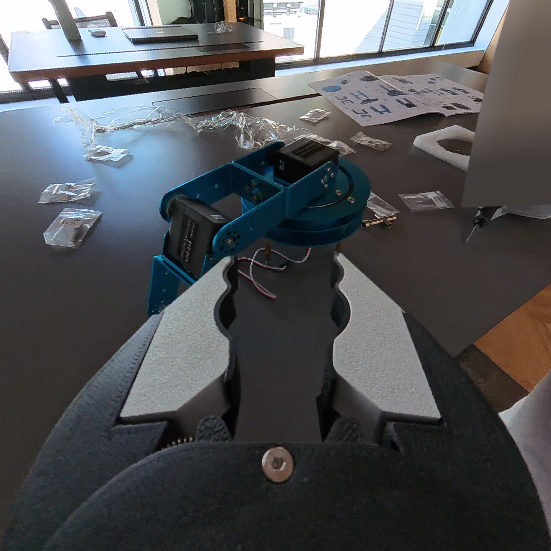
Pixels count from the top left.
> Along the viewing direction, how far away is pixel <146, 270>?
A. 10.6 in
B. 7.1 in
A
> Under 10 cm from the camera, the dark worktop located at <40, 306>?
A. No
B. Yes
A
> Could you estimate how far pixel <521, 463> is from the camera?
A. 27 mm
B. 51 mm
B
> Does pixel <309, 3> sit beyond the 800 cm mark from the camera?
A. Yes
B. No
B
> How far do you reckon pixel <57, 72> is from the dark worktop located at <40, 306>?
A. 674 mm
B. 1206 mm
B
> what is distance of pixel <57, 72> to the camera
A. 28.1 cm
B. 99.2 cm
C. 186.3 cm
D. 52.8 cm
B
